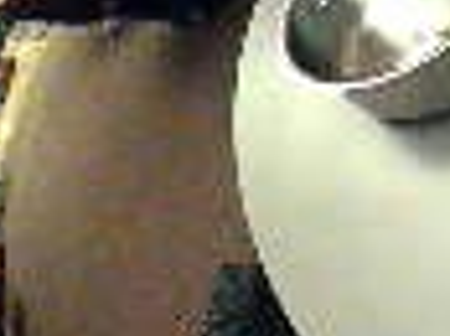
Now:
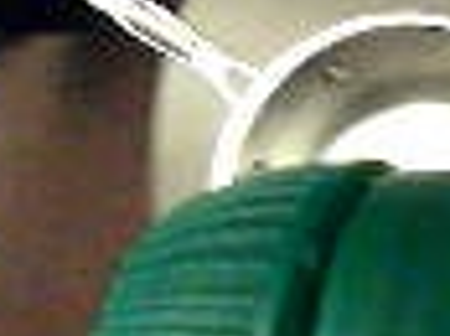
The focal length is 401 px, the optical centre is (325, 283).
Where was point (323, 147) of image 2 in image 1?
[366, 5]
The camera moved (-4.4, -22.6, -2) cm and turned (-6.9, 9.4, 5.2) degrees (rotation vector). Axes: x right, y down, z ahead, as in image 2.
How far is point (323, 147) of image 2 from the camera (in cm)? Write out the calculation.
In image 1: (366, 5)
Lens distortion: too large to triangulate
Estimated depth ≈ 37.0 cm
